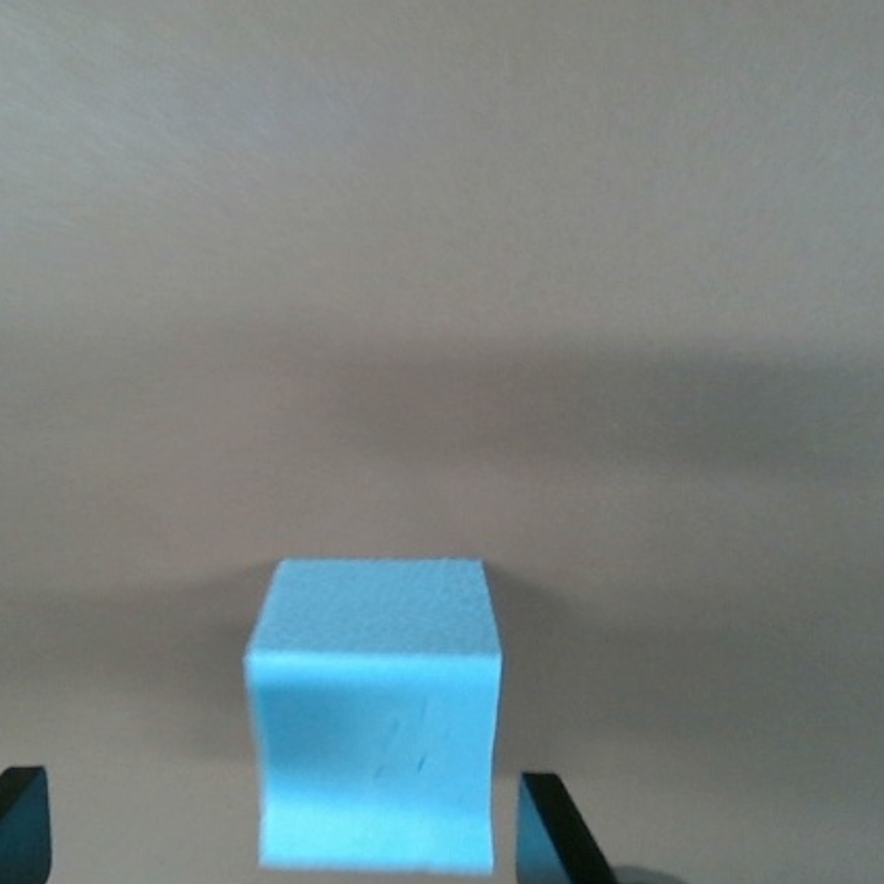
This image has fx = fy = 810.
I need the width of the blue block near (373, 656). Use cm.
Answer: 5.7
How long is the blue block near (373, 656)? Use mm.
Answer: 83
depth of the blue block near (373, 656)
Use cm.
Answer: 18.7
